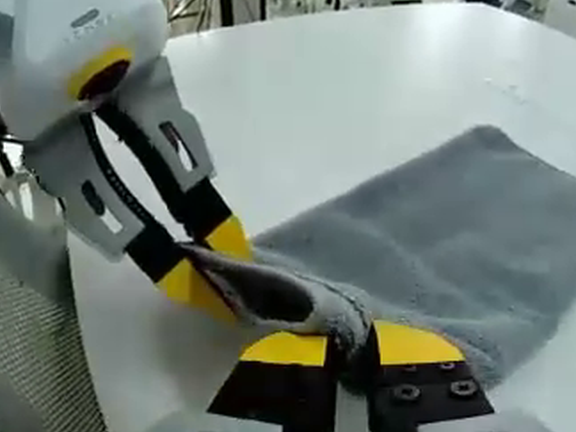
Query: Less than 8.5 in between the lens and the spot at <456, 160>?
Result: no
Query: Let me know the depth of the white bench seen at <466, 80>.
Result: around 18.9 in
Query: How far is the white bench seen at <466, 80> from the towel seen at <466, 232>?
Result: around 13.3 in
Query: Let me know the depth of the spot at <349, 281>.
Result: around 9.0 in
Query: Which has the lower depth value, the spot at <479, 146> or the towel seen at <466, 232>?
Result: the towel seen at <466, 232>
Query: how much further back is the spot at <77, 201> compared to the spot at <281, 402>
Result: around 3.1 in
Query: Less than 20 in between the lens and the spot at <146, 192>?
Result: yes
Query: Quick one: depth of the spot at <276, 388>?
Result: around 3.1 in
